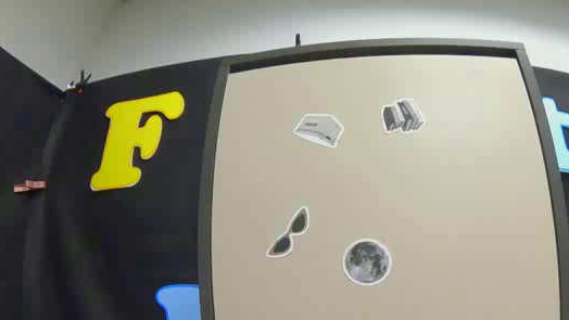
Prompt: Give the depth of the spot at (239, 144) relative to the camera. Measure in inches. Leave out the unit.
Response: 15.3

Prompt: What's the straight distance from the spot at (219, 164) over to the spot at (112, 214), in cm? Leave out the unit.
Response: 67.7

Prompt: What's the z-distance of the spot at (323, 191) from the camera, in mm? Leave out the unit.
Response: 345

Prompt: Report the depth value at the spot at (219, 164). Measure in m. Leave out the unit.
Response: 0.385

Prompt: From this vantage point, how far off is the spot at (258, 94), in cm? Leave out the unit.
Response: 40.8

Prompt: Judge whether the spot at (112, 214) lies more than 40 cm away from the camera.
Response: Yep

